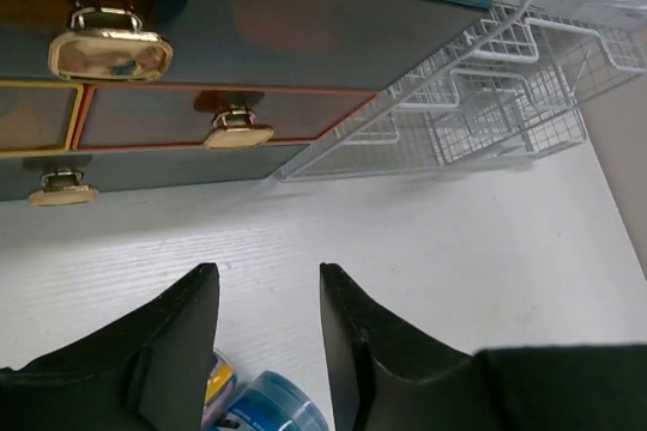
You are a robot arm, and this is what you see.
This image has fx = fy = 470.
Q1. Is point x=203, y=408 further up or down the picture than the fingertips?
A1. Point x=203, y=408 is further down in the picture.

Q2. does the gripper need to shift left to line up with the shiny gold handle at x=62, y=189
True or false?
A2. true

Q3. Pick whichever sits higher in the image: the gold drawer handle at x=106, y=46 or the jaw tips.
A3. The gold drawer handle at x=106, y=46 is higher in the image.

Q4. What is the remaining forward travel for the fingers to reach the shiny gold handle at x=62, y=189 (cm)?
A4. Close to 10.5 cm.

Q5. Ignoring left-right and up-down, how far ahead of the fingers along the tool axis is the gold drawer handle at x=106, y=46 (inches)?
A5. 2.2 in.

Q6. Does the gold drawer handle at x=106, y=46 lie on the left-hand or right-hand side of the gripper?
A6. Going by the photo, left.

